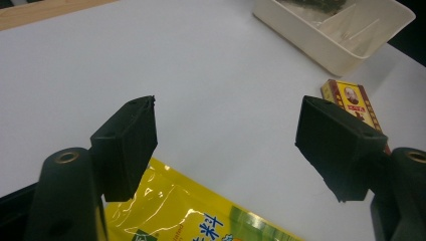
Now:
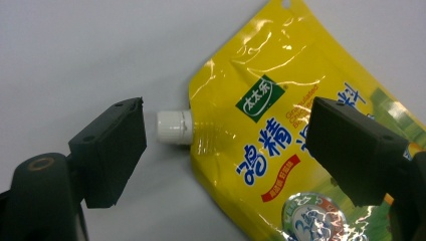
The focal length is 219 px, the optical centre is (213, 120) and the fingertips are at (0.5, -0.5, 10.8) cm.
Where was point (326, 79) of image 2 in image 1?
[188, 216]
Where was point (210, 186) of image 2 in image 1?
out of view
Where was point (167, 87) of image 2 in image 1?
out of view
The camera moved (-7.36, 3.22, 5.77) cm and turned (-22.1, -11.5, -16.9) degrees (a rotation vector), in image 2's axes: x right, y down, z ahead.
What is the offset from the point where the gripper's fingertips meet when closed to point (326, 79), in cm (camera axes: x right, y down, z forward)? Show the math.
Match in image 1: (188, 216)
Lens distortion: small
Corrected for the turn = (188, 216) rotated by (22.1, 11.5, 16.9) degrees = (220, 122)
Parallax in x = 220 − 326 = -106 px
Pixels from centre = 220 − 213 = 7 px
Depth = (focal length × move right − pixels from centre × move ahead) / parallax = (219 × (-7.36) − 7 × 5.77) / (-106) = (-1611.84 − 40.39) / (-106) = -1652.23 / (-106) = 15.6 cm
Right of the camera = (x − centre x) × depth / focal length = (326 − 213) × 15.6 / 219 = 8.0 cm
Down from the camera = (y − centre y) × depth / focal length = (79 − 120) × 15.6 / 219 = -2.9 cm
From the fingertips = (right, down, depth) − fingertips = (8.0, -2.9, 15.6) − (0.5, -0.5, 10.8) = (7.5, -2.4, 4.8) cm
Between the fingers? no
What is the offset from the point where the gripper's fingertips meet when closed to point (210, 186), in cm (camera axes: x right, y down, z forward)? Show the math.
Match in image 1: out of view, so can't triangulate
Depth ≈ 13.6 cm
Right of the camera = (x − centre x) × depth / focal length = (210 − 213) × 13.6 / 219 = -0.2 cm
Down from the camera = (y − centre y) × depth / focal length = (186 − 120) × 13.6 / 219 = 4.1 cm
From the fingertips = (right, down, depth) − fingertips = (-0.2, 4.1, 13.6) − (0.5, -0.5, 10.8) = (-0.7, 4.6, 2.8) cm
Between the fingers? no
